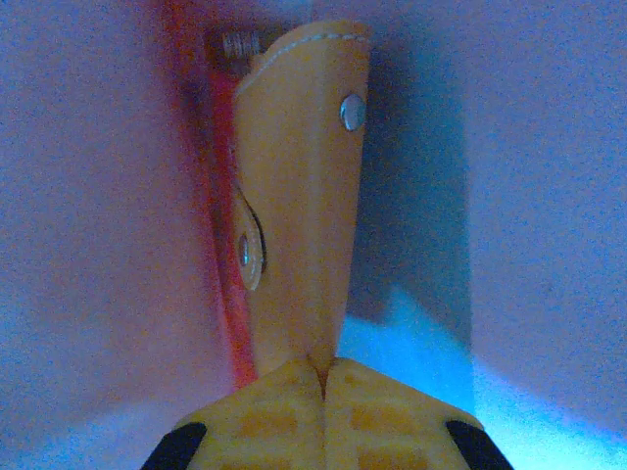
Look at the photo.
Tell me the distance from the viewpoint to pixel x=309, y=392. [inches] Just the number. 2.9
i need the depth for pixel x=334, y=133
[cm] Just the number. 7.5
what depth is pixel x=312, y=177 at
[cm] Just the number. 7.7
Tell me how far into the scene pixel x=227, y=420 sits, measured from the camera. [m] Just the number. 0.065
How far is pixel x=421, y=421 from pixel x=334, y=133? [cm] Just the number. 5.4
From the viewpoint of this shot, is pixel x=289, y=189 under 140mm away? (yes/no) Yes.
